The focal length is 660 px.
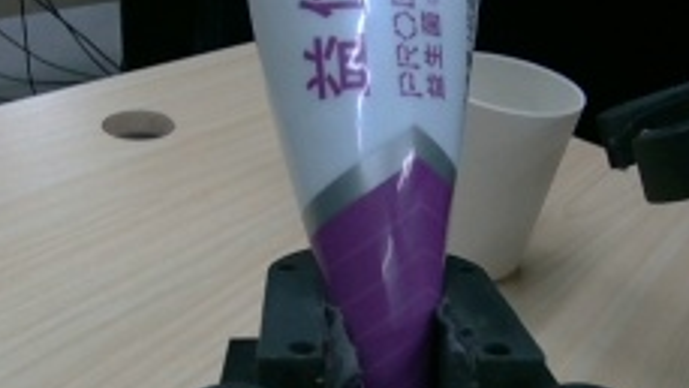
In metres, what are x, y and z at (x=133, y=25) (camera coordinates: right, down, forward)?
(-0.468, -0.370, 1.471)

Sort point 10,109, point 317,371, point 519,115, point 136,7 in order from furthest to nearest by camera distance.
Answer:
point 136,7, point 10,109, point 519,115, point 317,371

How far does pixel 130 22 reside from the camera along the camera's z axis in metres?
1.47

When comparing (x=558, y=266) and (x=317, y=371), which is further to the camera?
(x=558, y=266)

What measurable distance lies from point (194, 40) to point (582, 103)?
1324mm

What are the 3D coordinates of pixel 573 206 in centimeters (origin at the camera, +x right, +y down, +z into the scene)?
(14.9, 0.9, 43.3)

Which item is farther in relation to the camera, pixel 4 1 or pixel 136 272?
pixel 4 1

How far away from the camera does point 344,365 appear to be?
0.08m

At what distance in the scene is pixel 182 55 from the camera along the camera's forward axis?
60.47 inches

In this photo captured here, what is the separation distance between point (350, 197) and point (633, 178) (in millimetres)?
449

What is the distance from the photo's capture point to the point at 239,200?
38.4 cm

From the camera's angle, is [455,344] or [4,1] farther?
[4,1]

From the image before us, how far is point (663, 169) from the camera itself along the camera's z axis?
0.21 metres

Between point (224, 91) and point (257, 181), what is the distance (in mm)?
146

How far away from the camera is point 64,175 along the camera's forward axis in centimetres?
37.9

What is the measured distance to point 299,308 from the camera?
8.0 cm

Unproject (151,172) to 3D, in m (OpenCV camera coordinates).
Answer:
(-0.117, -0.012, 0.396)

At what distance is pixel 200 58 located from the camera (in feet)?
1.89

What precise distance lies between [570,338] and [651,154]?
0.13 meters

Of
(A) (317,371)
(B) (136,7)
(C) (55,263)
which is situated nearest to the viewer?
(A) (317,371)

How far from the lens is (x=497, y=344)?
0.07m

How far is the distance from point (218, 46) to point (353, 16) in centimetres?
141.7

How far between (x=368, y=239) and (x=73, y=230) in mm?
290
